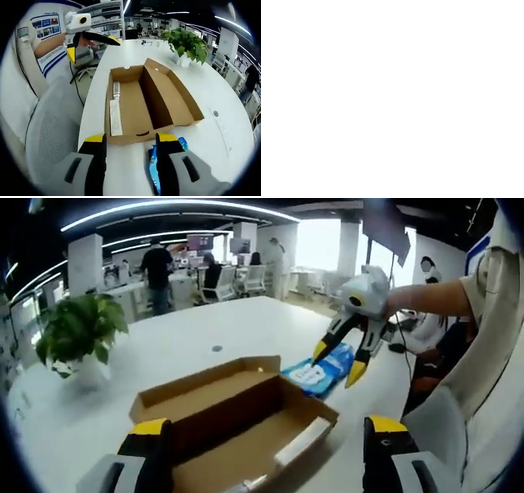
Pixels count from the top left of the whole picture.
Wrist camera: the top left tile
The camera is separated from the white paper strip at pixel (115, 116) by 223 millimetres.
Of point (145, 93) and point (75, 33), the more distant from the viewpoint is point (145, 93).
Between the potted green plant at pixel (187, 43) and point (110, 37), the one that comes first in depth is point (110, 37).
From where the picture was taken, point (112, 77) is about 365 millimetres away.
